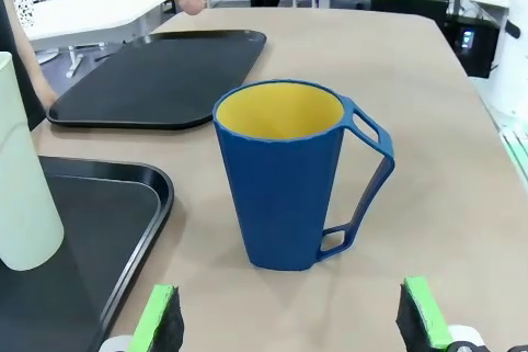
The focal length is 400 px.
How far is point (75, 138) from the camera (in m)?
0.438
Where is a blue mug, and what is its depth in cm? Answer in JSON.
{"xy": [279, 127], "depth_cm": 27.6}
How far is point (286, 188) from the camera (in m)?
0.224
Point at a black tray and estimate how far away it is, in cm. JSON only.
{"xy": [9, 321], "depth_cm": 23.1}
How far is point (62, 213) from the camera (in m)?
0.325
